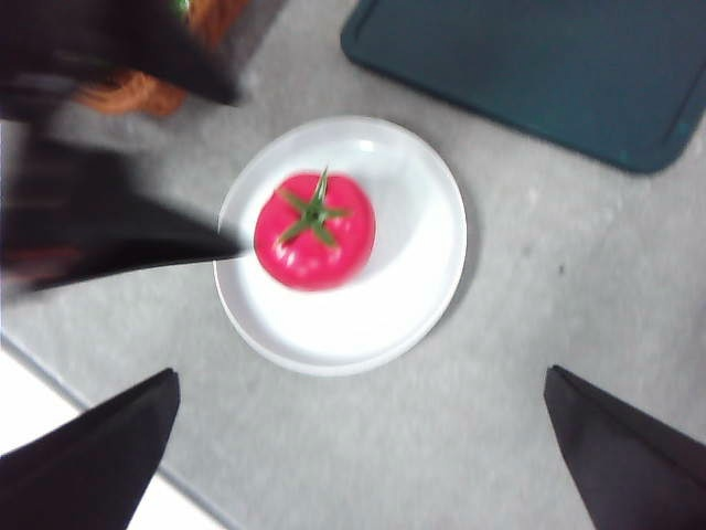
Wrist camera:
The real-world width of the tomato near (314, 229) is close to 8 centimetres.
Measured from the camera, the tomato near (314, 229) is 31 centimetres away.
